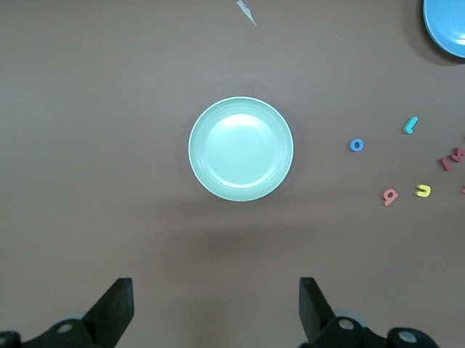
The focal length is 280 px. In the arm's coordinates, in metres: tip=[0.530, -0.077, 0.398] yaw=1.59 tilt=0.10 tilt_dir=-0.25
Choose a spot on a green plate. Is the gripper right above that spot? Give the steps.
Green plate: at (241, 146)
Going straight down, the gripper lands at: (234, 172)
Gap right in the image ≈ 0.014 m
Gap up in the image ≈ 0.050 m
Image right, in the arm's axes = (cos(yaw), sin(yaw)) = (cos(1.59), sin(1.59)) = (-0.019, 1.000)
Image up, in the arm's axes = (-sin(yaw), cos(yaw)) = (-1.000, -0.019)
Move = gap right · image right + gap up · image up = 0.014 · (-0.019, 1.000) + 0.050 · (-1.000, -0.019) = (-0.050, 0.013) m
New position = tip + move = (0.530, -0.077) + (-0.050, 0.013) = (0.480, -0.064) m
Distance to move = √((-0.050)² + 0.013²) = 0.052 m
Lined up (within 0.02 m)? 0.052 ≥ 0.02, so no
